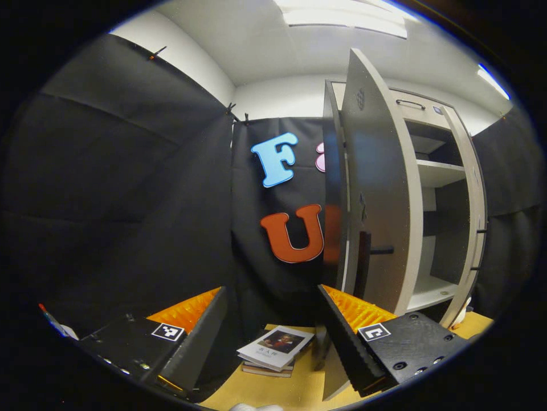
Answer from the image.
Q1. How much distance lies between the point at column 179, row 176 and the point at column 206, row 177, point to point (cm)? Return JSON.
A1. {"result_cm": 16.7}

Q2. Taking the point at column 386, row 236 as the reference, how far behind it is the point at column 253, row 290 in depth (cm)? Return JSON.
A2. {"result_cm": 80.1}

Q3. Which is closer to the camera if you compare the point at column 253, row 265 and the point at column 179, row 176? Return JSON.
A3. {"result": "point at column 179, row 176"}

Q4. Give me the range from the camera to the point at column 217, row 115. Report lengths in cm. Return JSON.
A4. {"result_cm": 83.5}

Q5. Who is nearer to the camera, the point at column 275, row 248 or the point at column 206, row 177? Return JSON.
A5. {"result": "point at column 206, row 177"}

